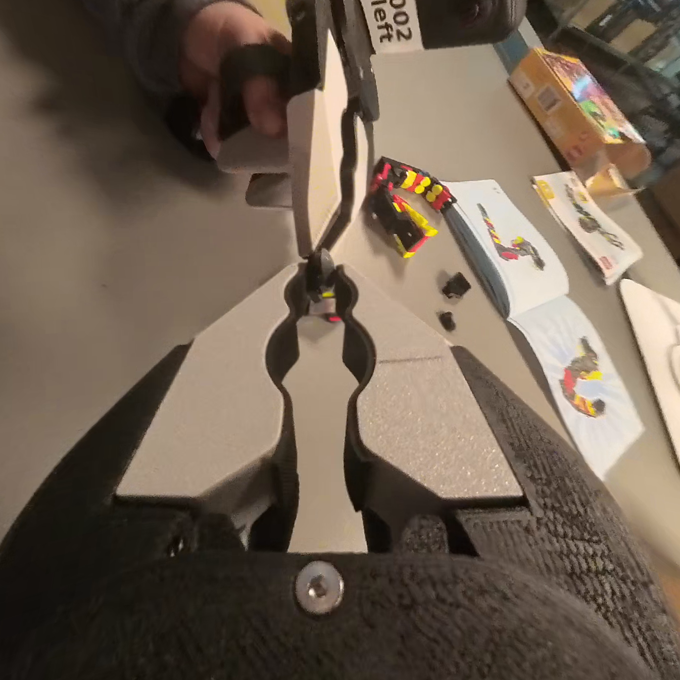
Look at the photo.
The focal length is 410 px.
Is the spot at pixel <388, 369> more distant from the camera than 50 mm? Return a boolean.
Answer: True
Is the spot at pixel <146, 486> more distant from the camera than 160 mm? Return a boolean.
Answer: False
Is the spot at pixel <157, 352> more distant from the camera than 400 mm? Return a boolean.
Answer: False
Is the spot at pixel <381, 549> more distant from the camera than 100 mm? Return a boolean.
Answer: True
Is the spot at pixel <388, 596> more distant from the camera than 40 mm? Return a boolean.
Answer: True
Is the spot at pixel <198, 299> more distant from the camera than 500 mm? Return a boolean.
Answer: False
